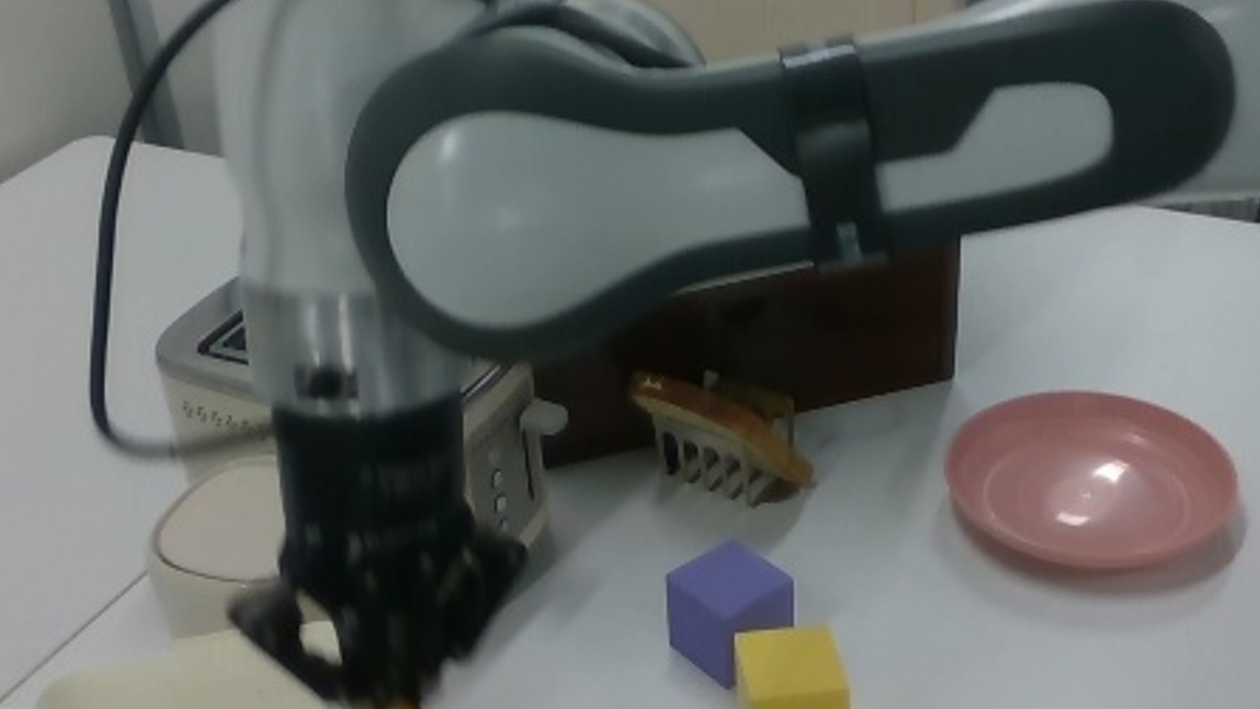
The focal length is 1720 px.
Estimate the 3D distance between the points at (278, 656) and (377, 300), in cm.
15.8
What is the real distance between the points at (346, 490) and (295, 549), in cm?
4.1
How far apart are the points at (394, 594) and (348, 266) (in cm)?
15.6
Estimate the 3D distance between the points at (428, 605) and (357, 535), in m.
0.061
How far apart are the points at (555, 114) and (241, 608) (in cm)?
28.4
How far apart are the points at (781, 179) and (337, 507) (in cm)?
24.6
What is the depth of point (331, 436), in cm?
64.6
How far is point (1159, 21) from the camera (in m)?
0.483
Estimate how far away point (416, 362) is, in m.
0.635
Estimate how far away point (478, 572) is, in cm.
73.1
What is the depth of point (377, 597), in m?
0.688
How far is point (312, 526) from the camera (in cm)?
66.7
